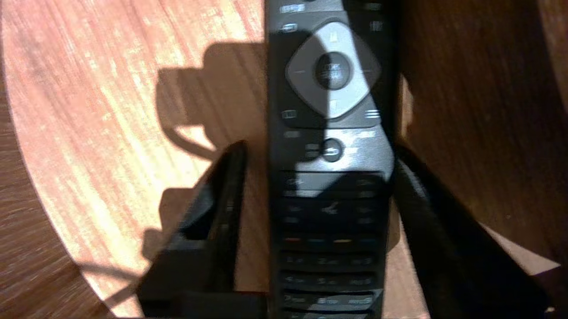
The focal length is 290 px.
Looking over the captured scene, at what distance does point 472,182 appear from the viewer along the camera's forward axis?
0.416ft

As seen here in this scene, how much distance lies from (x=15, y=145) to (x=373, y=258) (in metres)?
0.168

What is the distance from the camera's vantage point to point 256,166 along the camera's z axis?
0.428 feet

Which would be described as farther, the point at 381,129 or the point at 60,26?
the point at 60,26

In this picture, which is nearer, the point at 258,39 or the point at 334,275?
the point at 334,275

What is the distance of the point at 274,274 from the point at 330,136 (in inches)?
1.90

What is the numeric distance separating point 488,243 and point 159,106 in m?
0.131

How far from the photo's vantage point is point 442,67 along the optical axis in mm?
117

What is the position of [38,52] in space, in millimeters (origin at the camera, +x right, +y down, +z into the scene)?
(-111, -49, 128)

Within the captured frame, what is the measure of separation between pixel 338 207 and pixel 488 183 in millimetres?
84

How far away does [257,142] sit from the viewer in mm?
130

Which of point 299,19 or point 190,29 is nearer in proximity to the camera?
point 299,19

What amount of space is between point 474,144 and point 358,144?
0.247ft

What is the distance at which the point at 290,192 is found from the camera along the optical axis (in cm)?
8.7

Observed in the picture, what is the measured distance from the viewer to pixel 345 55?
78 millimetres

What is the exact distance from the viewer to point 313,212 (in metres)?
0.087

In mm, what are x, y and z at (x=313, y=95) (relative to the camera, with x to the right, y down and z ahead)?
(8, -18, 81)

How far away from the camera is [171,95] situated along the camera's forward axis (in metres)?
0.131

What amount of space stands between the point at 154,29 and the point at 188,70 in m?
0.023

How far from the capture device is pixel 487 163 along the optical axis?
124 mm

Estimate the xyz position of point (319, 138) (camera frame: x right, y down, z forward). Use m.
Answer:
(0.010, -0.006, 0.083)
